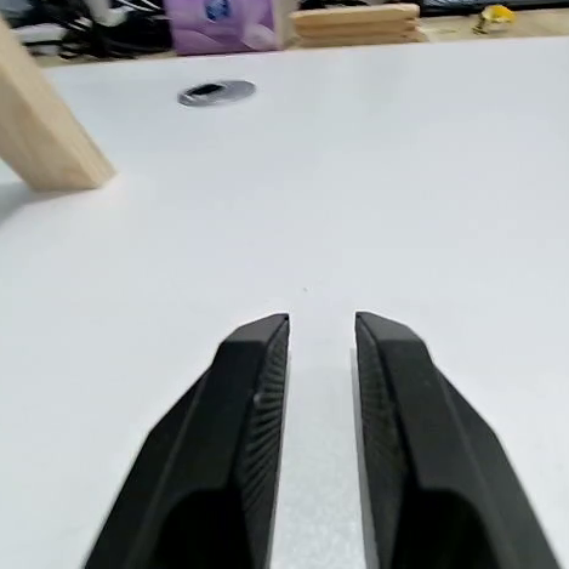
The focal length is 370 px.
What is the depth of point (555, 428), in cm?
9.5
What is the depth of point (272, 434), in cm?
8.4
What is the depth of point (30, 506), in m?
0.089
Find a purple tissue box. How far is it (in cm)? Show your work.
Location: (216, 20)
Edges: (170, 20), (288, 20)
Size in pixels = 288 - 170 = 118 px
True size ≈ 12.7 cm
Depth = focal length × true size / size in pixels = 370 × 12.7 / 118 = 39.8 cm
